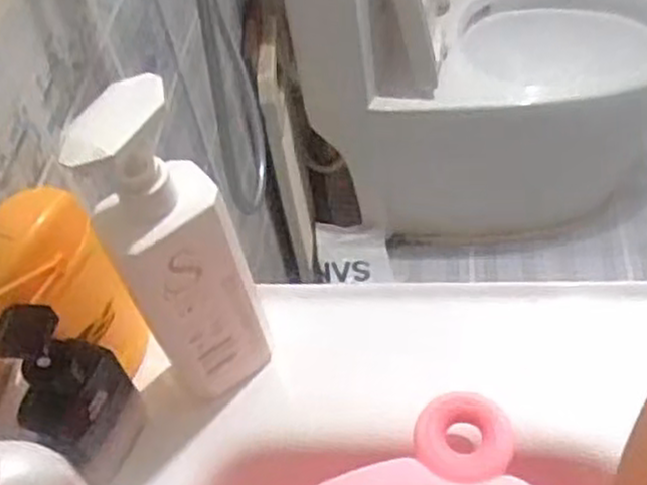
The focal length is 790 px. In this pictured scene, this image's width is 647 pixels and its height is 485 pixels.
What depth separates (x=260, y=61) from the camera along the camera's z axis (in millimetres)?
1189

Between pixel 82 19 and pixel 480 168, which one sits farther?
pixel 480 168

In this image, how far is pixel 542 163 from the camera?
1451 millimetres

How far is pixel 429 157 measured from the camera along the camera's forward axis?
1.41m

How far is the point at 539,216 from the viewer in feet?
5.15

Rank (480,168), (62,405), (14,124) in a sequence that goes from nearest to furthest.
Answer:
(62,405) → (14,124) → (480,168)

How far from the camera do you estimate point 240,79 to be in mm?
1076

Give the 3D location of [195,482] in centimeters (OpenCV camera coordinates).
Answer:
(-8.6, 16.1, 53.3)

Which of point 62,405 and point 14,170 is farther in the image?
point 14,170

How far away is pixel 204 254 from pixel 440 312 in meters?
0.22

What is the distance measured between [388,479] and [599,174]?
47.20 inches

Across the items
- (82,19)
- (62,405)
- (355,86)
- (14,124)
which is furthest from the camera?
(355,86)

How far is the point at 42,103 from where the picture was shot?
2.002 feet

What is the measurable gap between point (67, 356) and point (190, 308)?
76 mm

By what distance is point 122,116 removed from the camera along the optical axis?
0.39 metres

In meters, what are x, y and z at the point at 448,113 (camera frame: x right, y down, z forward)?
(0.202, -0.210, 1.275)

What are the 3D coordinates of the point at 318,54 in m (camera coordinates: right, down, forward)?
(-0.008, -0.302, 1.269)

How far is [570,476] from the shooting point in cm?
52.6

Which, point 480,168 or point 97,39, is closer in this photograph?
point 97,39

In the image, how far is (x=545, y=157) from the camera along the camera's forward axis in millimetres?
1438

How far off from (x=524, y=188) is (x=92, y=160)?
4.057ft

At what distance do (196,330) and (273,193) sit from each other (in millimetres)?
908

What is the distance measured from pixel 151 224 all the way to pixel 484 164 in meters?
1.07
